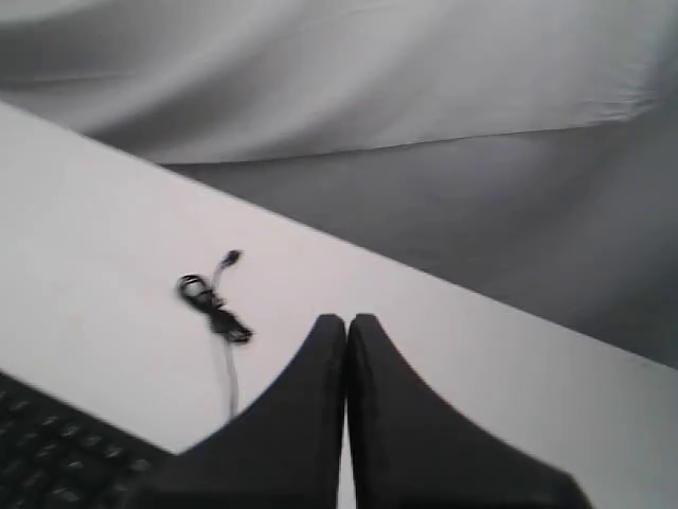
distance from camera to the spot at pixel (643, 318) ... 84.3 cm
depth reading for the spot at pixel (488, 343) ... 60.4 cm
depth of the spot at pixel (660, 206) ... 77.6 cm
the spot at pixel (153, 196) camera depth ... 73.2 cm
